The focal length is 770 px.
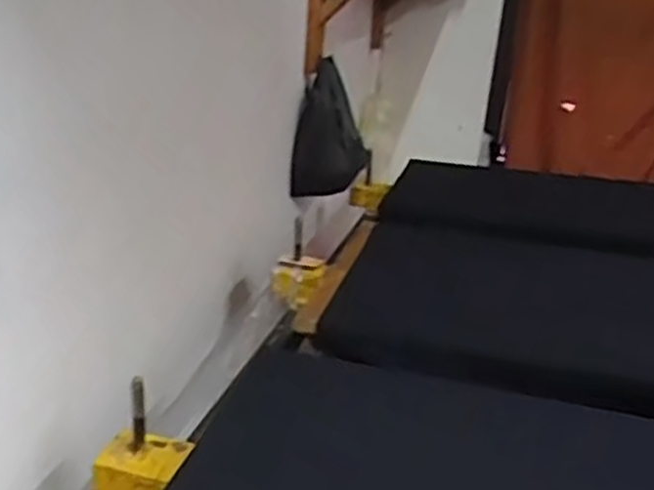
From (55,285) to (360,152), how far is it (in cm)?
59.8

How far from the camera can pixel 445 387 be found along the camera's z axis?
798 mm

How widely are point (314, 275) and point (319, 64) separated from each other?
44.9 cm

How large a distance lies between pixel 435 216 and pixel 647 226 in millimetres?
362

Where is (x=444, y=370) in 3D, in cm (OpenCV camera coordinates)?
(13.8, 14.8, 91.0)

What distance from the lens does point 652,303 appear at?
4.146 ft

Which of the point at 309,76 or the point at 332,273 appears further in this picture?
the point at 309,76

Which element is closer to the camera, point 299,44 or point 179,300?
point 179,300

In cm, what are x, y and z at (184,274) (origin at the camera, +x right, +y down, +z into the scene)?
(-21.8, 4.6, 116.6)

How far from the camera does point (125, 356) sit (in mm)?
1142

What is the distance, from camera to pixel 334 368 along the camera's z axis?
2.766ft

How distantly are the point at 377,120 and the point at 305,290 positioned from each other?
856mm

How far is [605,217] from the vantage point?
1.323 meters

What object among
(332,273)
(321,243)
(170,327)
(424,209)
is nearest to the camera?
(332,273)

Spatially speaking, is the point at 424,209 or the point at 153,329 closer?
the point at 153,329

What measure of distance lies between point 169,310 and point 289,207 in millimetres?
359

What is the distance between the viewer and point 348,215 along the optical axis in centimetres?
158.8

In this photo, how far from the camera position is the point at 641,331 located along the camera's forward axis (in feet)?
4.242

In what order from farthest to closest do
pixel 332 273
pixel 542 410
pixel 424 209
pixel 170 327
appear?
pixel 424 209, pixel 170 327, pixel 332 273, pixel 542 410

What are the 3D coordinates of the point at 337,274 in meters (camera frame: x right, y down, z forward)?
(0.015, 0.041, 1.062)

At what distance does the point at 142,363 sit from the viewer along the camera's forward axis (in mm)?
1166

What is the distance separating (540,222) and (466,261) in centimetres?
14.3

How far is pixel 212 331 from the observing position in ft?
4.016
